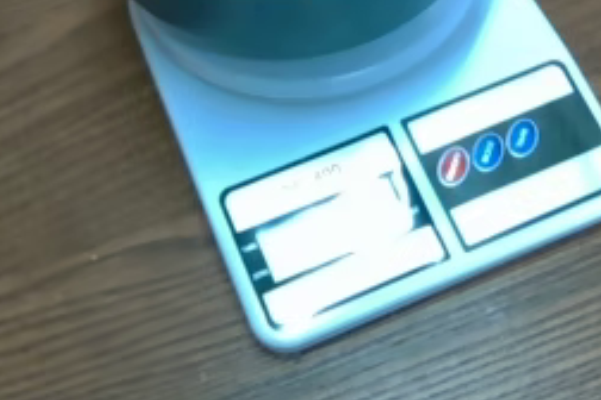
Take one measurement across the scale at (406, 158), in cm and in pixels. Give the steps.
Actual size: about 15.1 cm
Edges: (197, 184), (559, 35)
Size in the image = sqrt((559 - 197)^2 + (184 - 35)^2) = 391 px
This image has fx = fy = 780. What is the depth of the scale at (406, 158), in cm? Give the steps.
Depth = focal length * actual size / size in the image = 780 * 15.1 / 391 = 30.1 cm
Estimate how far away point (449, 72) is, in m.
0.299
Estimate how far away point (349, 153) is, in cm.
28.8
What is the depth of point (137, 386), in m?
0.277
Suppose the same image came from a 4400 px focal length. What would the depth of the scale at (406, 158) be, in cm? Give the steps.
Depth = focal length * actual size / size in the image = 4400 * 15.1 / 391 = 169.9 cm
